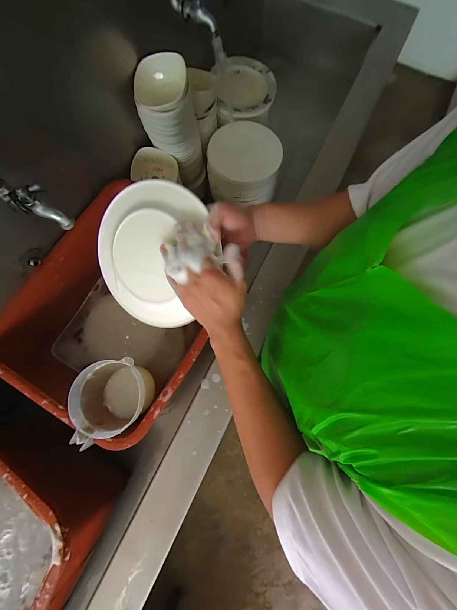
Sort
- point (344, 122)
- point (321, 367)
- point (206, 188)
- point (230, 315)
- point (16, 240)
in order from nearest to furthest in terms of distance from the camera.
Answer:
point (321, 367)
point (230, 315)
point (16, 240)
point (344, 122)
point (206, 188)

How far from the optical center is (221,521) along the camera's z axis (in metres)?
1.153

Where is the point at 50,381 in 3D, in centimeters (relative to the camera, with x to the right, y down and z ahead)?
(-51.8, 22.3, 69.7)

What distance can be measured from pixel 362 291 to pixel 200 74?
0.882 m

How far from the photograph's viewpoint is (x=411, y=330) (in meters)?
0.164

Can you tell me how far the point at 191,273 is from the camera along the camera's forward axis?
34.6 centimetres

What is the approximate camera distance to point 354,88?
83.4 cm

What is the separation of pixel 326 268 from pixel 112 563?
28.87 inches

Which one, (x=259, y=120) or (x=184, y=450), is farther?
(x=259, y=120)

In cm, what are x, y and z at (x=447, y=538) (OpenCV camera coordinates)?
(10.3, 11.0, 11.3)

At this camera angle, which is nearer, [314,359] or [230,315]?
[314,359]

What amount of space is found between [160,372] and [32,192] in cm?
50.7

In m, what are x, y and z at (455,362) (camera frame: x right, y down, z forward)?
(0.132, 0.034, 0.139)

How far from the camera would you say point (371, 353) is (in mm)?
187

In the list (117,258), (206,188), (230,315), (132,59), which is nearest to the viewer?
(230,315)

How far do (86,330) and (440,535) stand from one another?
812 mm

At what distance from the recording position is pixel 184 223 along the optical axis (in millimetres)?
356

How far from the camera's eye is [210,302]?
34.8 centimetres

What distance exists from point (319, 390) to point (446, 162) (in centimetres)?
21.4

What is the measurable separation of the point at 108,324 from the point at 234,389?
1.848 ft

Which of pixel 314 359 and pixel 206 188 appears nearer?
pixel 314 359

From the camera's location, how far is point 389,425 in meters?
0.157

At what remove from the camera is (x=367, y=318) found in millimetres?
202
